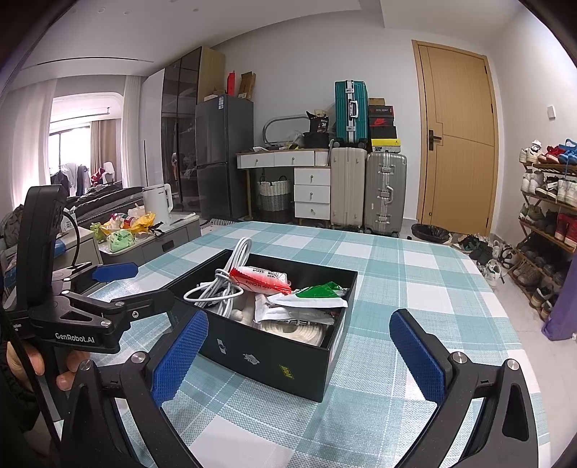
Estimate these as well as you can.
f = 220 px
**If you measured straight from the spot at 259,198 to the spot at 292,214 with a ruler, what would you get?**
14.7 inches

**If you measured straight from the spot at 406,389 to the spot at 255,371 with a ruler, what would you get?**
5.6 inches

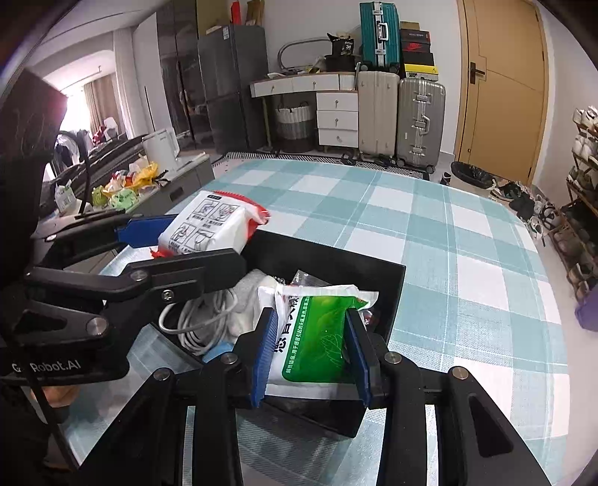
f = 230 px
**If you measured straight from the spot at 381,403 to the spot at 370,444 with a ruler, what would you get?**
4.2 inches

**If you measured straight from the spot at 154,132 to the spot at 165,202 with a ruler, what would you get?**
14.9 inches

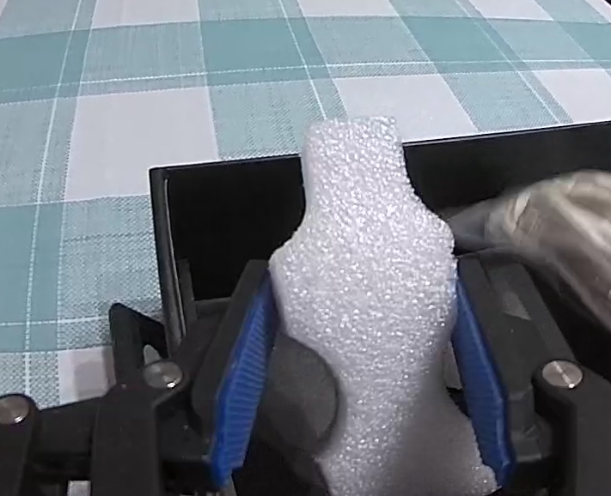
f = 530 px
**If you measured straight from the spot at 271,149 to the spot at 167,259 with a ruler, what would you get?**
5.5 inches

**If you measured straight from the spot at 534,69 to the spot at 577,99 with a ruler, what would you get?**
1.6 inches

